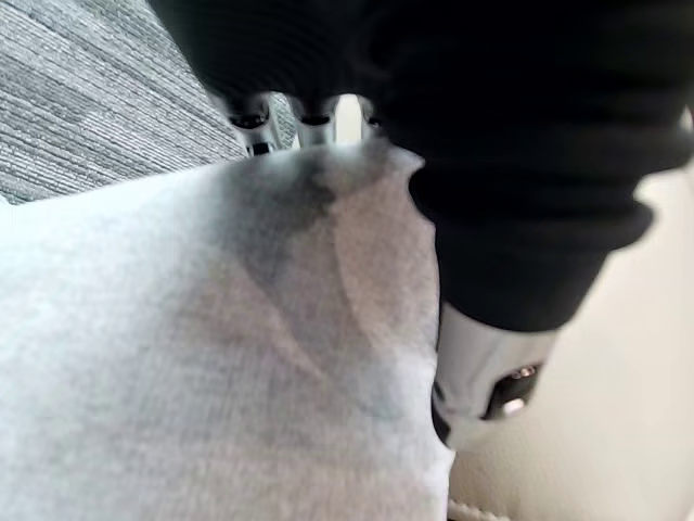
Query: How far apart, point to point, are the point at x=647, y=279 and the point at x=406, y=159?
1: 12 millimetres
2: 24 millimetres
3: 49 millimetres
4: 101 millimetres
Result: 4: 101 millimetres
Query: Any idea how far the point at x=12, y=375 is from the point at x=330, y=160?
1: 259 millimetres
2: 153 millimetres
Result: 2: 153 millimetres
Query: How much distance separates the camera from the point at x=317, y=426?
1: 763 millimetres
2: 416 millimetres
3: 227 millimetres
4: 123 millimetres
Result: 4: 123 millimetres
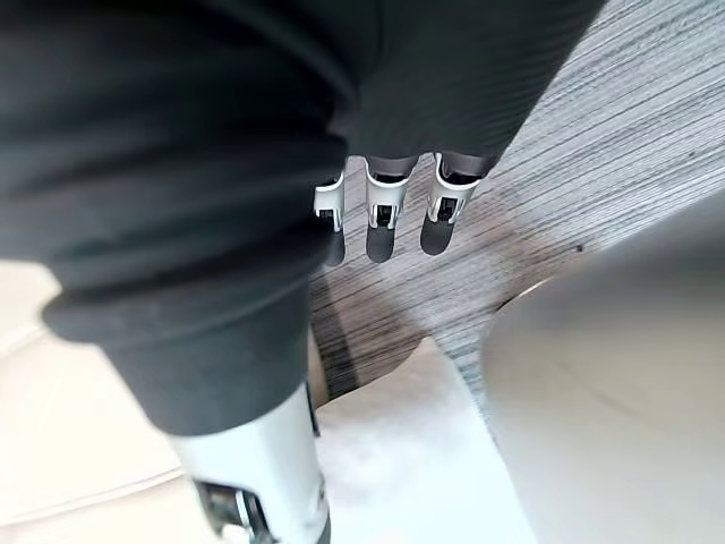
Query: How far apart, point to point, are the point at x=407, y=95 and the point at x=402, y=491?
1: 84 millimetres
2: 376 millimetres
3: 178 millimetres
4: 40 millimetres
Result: 2: 376 millimetres
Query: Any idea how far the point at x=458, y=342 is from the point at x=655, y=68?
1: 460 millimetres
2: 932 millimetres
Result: 1: 460 millimetres
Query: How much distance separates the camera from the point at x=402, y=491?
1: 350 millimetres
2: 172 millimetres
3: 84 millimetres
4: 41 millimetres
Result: 1: 350 millimetres
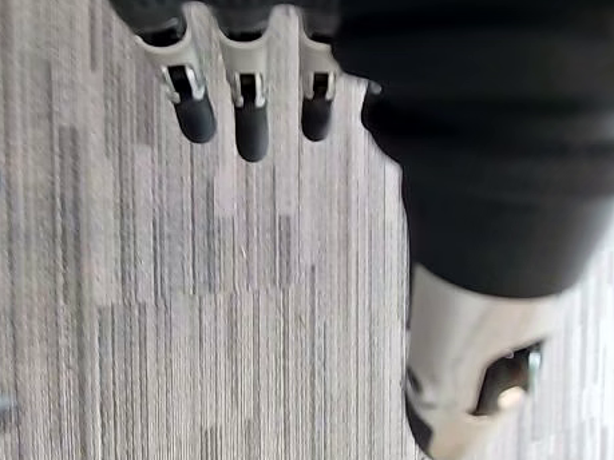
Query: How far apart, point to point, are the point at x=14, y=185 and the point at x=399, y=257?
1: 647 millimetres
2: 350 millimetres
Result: 1: 647 millimetres
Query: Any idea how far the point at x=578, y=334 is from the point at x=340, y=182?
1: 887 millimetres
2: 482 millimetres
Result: 1: 887 millimetres
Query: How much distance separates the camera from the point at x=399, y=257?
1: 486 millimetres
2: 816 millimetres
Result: 2: 816 millimetres
